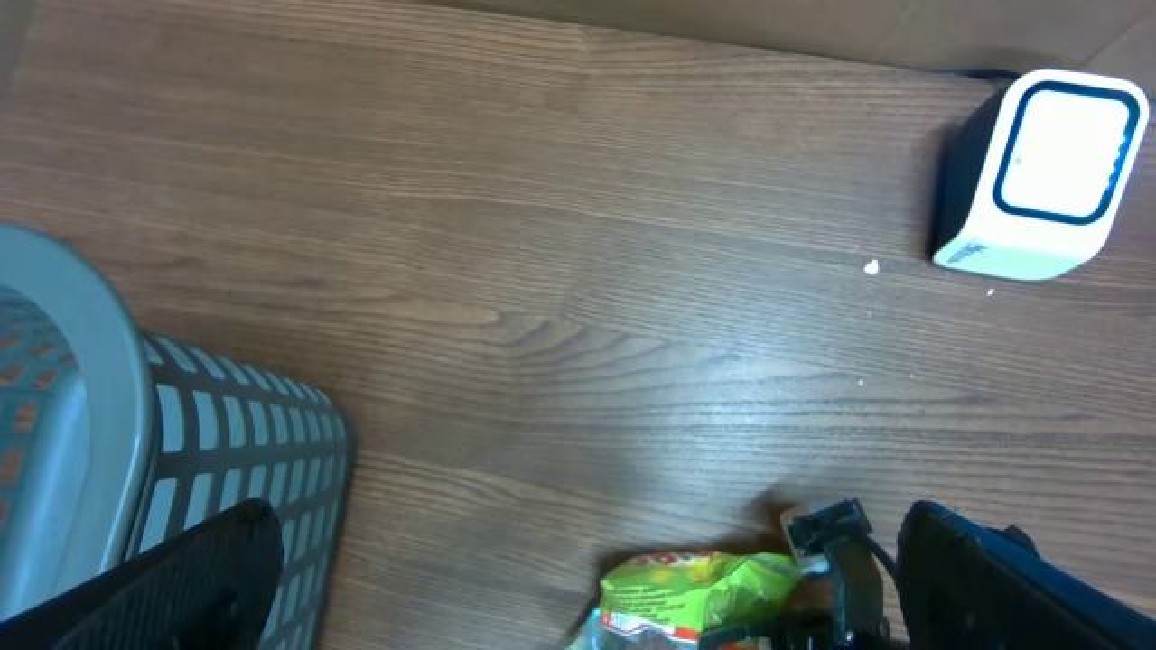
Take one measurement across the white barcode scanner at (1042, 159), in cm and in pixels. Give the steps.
Actual size ≈ 14.1 cm
Opposite edges: (1023, 278), (1057, 70)
Size in pixels = √((1057 - 1023)² + (278 - 70)²) = 211 px
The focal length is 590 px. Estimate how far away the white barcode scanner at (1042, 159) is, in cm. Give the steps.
Distance = focal length × actual size / size in pixels = 590 × 14.1 / 211 = 39.4 cm
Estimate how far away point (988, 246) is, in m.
0.401
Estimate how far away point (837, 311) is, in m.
0.448
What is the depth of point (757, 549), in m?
0.424
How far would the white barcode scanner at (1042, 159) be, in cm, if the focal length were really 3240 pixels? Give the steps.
Distance = focal length × actual size / size in pixels = 3240 × 14.1 / 211 = 216.5 cm
